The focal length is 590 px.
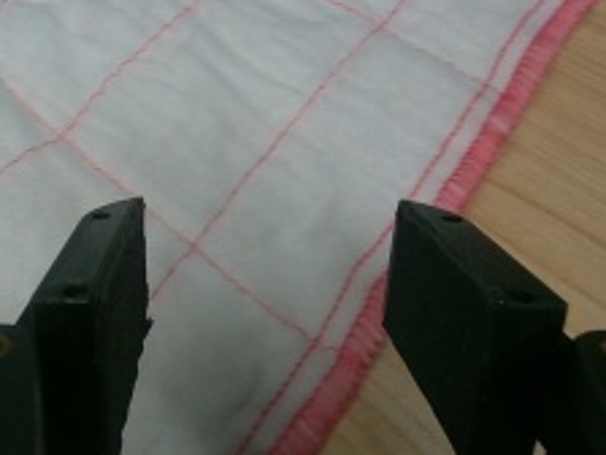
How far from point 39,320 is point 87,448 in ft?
0.058

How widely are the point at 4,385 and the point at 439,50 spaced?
0.163 m

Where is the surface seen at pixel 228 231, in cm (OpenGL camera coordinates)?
(-1.9, -0.1, -14.3)

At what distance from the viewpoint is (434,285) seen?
0.285ft

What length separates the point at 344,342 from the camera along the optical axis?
134mm

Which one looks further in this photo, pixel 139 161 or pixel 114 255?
pixel 139 161

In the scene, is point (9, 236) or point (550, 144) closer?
point (9, 236)

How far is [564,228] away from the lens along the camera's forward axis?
0.159 metres

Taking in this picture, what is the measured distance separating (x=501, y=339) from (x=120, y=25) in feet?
0.479

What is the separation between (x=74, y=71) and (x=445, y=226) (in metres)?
0.119

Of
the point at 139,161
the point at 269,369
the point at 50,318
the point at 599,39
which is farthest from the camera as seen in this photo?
the point at 599,39

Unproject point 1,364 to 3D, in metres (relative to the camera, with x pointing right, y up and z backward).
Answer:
(-0.033, -0.015, -0.059)

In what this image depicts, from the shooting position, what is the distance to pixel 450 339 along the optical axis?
0.082 metres

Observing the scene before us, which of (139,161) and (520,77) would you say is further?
(520,77)

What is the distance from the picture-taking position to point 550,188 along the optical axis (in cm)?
16.5

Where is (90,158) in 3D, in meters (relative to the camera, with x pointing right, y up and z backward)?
(-0.055, 0.018, -0.147)

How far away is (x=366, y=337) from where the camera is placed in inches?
5.34

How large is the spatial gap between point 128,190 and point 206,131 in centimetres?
2.8

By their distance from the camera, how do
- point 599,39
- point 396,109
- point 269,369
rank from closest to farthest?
point 269,369 < point 396,109 < point 599,39

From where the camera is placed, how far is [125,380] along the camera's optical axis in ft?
0.263

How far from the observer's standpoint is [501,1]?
0.201 m

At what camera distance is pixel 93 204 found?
0.140 metres

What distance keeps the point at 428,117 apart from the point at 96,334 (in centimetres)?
12.7
